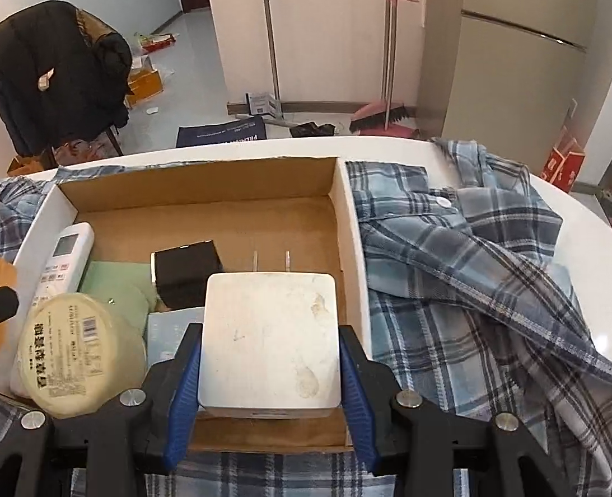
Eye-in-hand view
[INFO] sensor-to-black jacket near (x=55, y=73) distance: 0.924 m
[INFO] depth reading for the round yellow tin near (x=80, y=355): 0.134 m
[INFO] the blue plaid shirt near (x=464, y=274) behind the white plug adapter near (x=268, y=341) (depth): 0.086 m
